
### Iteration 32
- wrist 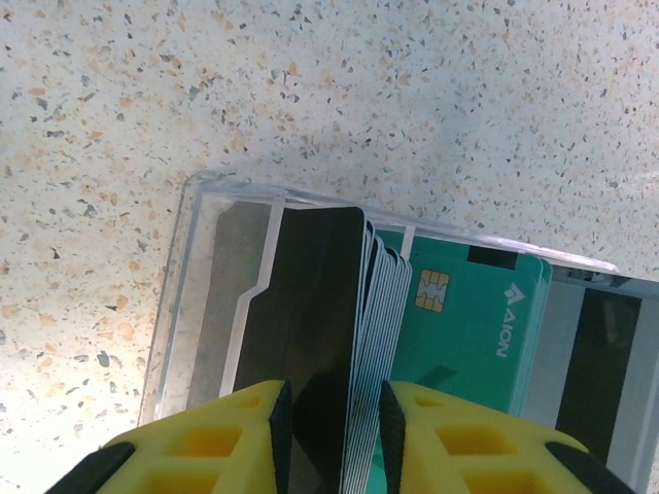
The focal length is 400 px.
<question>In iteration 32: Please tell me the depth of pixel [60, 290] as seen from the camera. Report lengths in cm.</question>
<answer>11.6</answer>
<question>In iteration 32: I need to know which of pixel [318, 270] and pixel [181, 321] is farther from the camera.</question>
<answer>pixel [181, 321]</answer>

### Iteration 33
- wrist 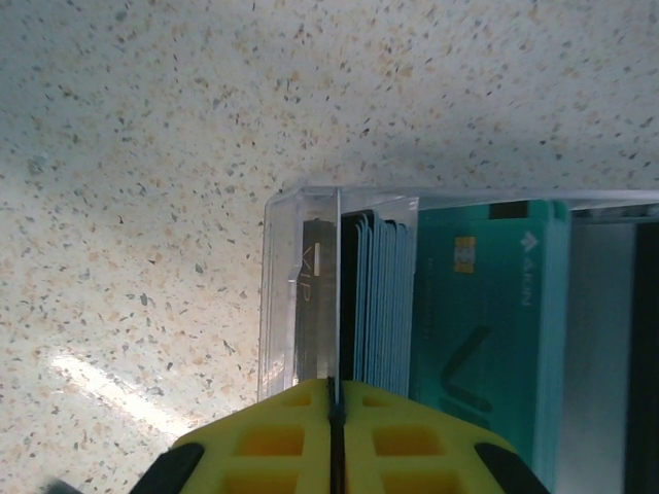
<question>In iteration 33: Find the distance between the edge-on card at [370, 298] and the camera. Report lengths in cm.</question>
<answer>10.4</answer>

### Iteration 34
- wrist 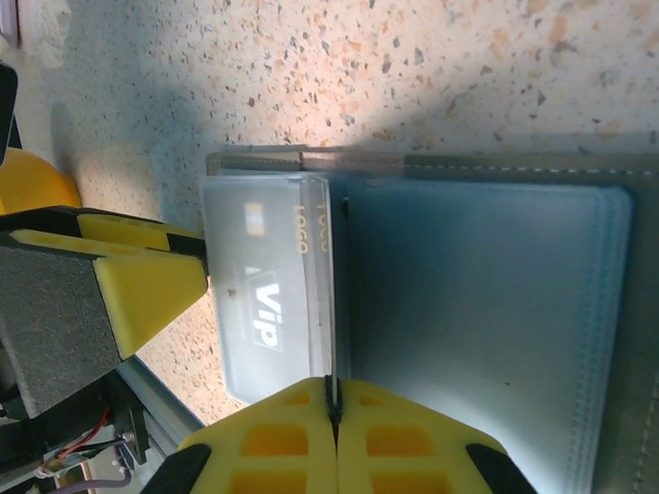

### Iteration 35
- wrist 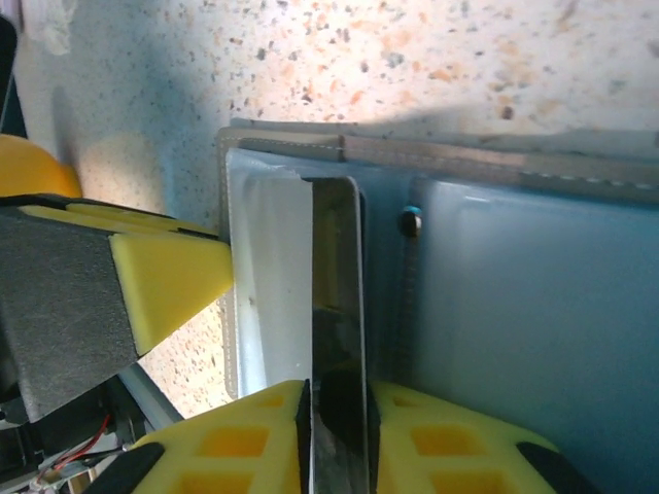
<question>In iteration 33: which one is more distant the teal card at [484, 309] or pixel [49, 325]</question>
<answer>pixel [49, 325]</answer>
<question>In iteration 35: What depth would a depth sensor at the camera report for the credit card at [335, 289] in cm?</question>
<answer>8.4</answer>

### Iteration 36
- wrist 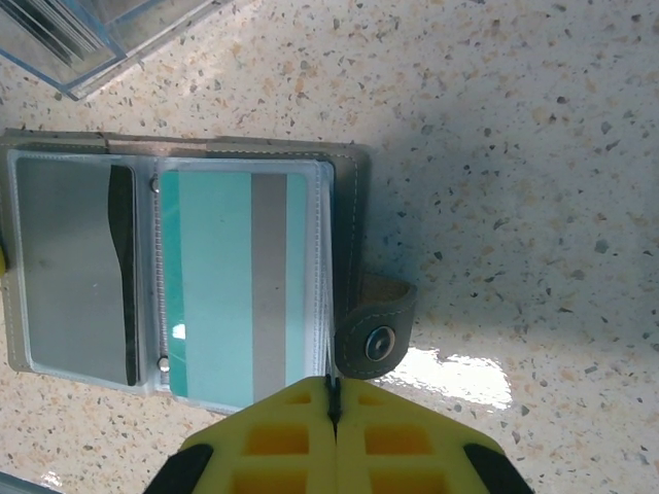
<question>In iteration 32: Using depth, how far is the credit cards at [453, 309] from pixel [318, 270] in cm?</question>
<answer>4.0</answer>

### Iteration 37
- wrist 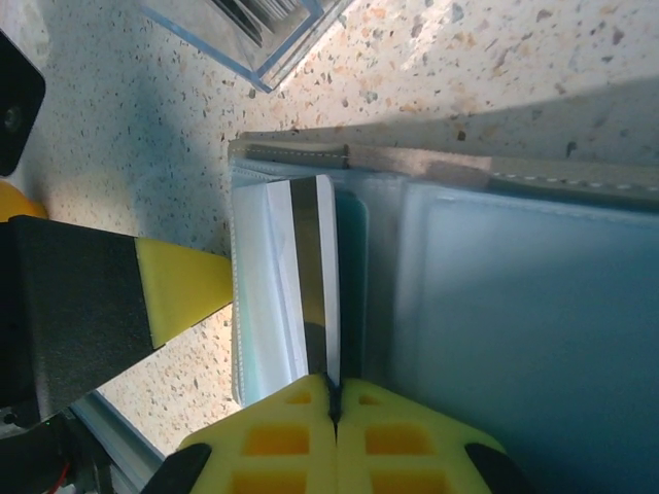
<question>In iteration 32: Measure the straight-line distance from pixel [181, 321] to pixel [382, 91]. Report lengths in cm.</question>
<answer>10.9</answer>
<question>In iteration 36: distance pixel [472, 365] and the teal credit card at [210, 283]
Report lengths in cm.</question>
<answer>9.4</answer>
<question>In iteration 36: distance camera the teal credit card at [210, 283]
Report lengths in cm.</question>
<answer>14.3</answer>
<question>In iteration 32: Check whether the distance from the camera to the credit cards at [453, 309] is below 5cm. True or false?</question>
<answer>false</answer>
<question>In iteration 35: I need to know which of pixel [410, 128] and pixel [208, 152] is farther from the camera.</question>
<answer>pixel [208, 152]</answer>
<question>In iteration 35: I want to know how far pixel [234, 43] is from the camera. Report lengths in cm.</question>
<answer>12.5</answer>
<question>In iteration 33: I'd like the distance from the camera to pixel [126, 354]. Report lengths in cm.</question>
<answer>16.7</answer>
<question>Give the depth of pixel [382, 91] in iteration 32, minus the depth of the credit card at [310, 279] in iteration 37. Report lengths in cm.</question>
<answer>5.6</answer>
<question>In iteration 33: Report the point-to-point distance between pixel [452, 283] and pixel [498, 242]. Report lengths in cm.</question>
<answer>2.1</answer>
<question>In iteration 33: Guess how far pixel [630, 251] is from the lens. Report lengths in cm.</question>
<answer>9.8</answer>
